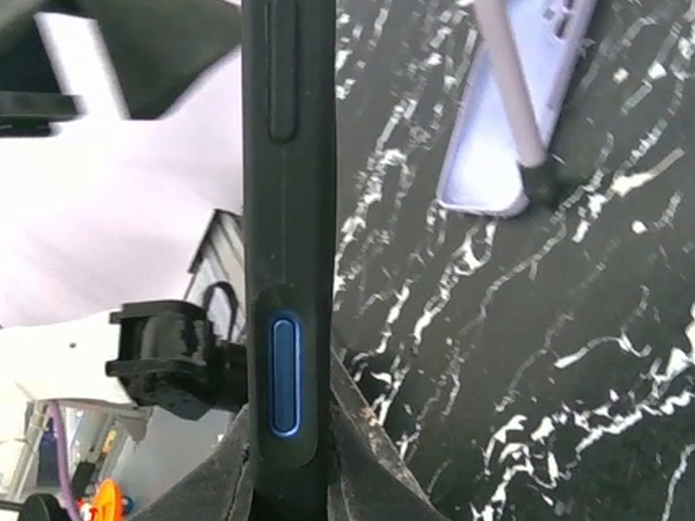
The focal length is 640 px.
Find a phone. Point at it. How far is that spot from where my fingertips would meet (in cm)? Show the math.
Where the fingertips would meet: at (294, 418), depth: about 14.9 cm
Phone: at (289, 178), depth: about 8.5 cm
Ahead = object depth - fingertip depth = 8.5 - 14.9 = -6.4 cm
Right of the fingertips: about 0.0 cm
Down from the fingertips: about -4.0 cm
Distance = sqrt(ahead^2 + right^2 + down^2) = sqrt((-6.4)^2 + 0.0^2 + (-4.0)^2) = 7.5 cm
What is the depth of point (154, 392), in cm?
49.8
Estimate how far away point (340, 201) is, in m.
0.565
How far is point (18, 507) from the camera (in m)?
1.934
